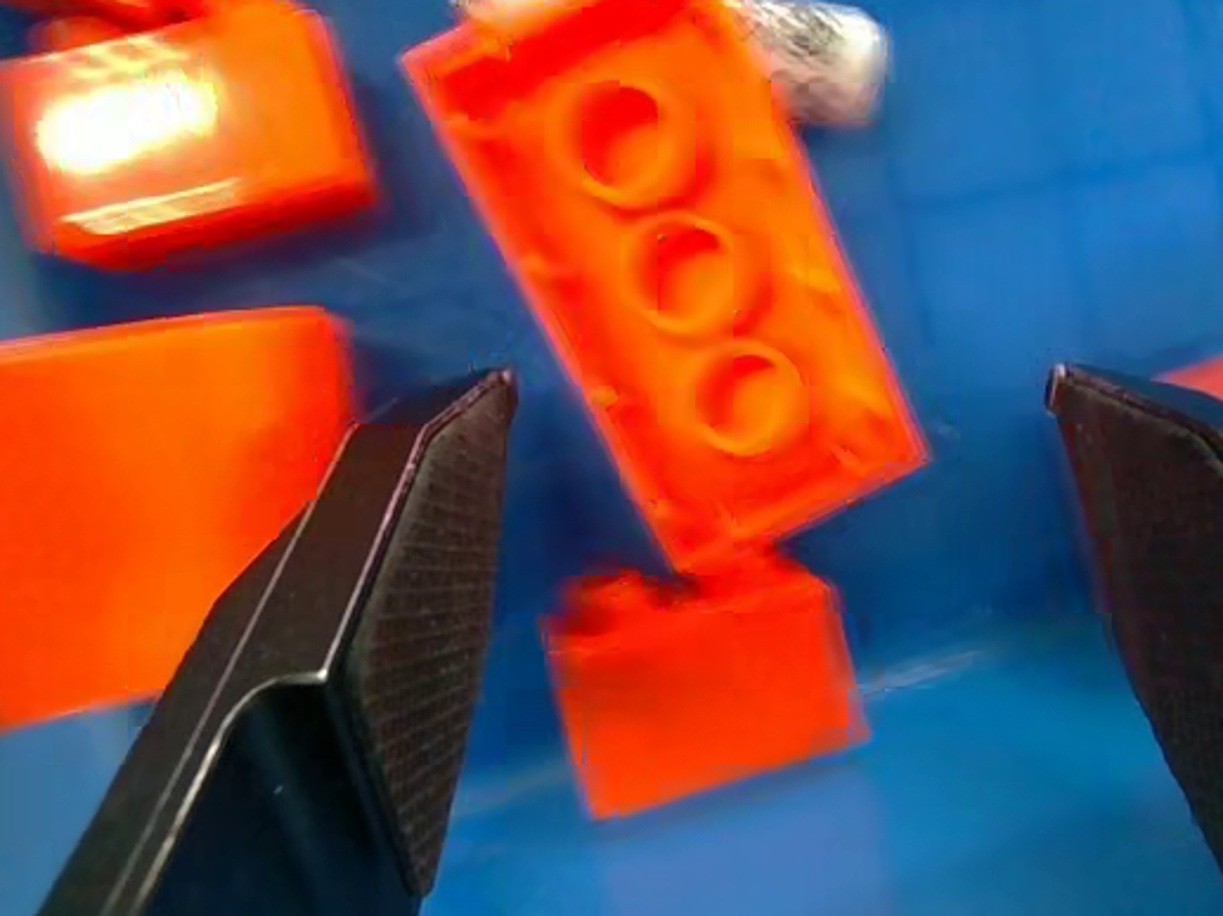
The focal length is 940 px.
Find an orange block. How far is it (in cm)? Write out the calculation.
Pixel: (623, 147)
Endpoints: (556, 0), (814, 516)
Apparent span = √((814 - 556)² + (516 - 0)²) = 577 px
Real span ≈ 6.2 cm
Depth = focal length × real span / apparent span = 940 × 6.2 / 577 = 10.1 cm
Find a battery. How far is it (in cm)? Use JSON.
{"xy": [824, 50], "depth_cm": 12.0}
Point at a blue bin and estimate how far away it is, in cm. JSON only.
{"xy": [1139, 157], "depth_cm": 14.1}
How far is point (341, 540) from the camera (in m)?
0.07
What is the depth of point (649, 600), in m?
0.11
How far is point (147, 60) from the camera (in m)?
0.10
